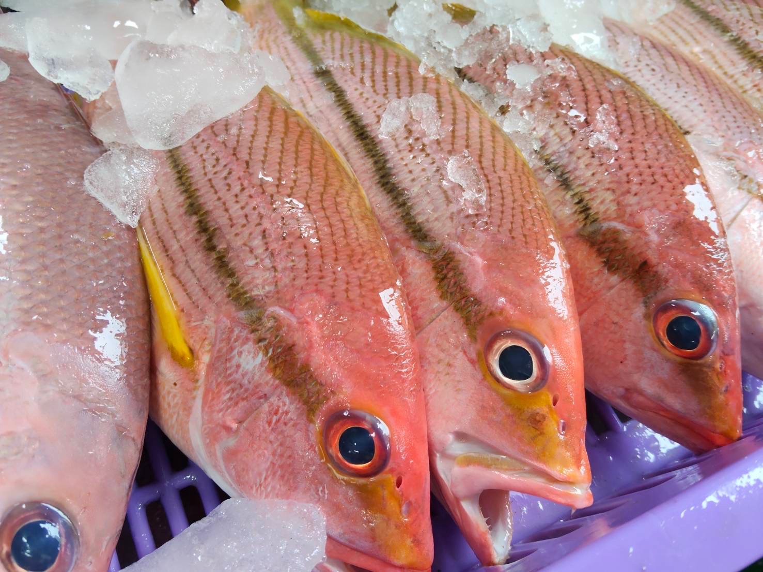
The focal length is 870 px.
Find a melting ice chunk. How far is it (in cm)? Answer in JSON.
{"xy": [182, 89], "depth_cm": 32.9}
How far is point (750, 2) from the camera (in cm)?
45.4
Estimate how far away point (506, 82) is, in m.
0.372
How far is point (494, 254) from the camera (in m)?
0.311
